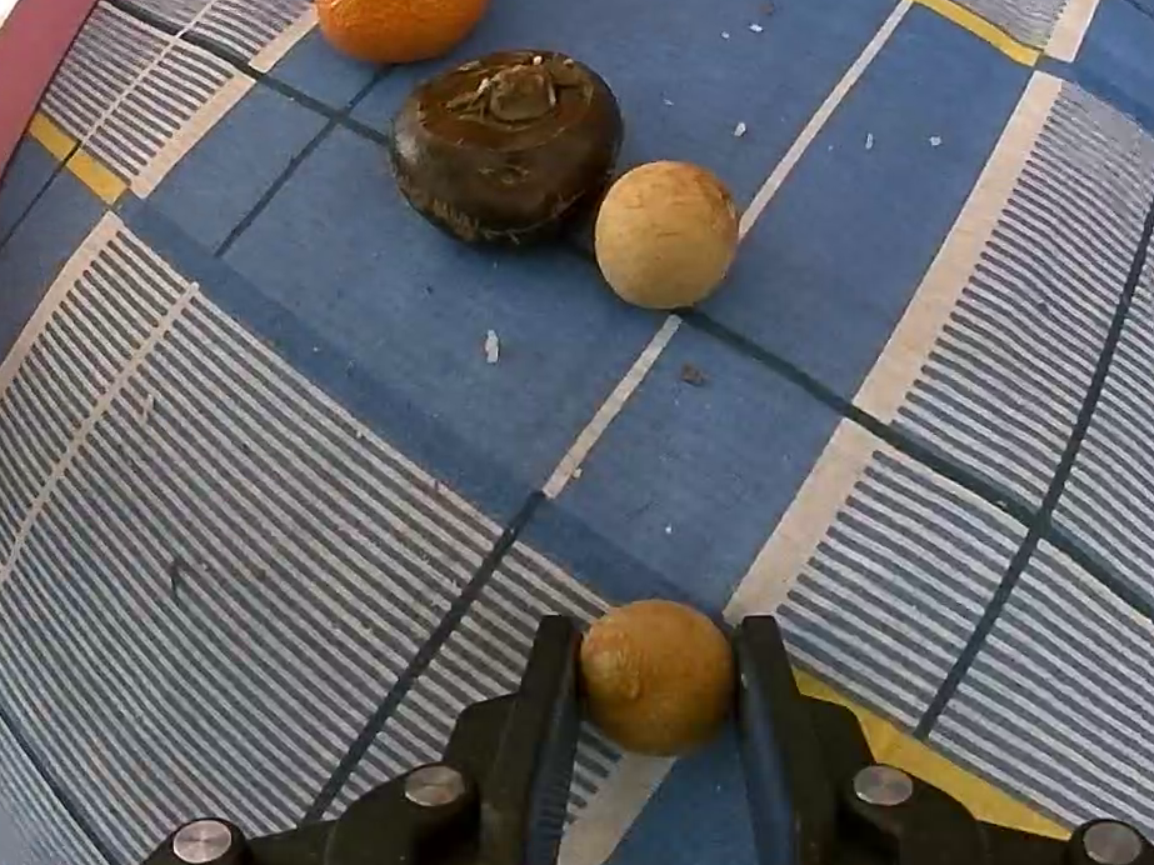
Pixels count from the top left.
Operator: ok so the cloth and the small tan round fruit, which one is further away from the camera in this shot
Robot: cloth
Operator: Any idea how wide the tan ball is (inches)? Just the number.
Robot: 1.0
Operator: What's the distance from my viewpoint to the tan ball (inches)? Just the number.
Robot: 4.9
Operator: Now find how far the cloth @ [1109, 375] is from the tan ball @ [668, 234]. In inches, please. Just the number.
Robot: 3.6
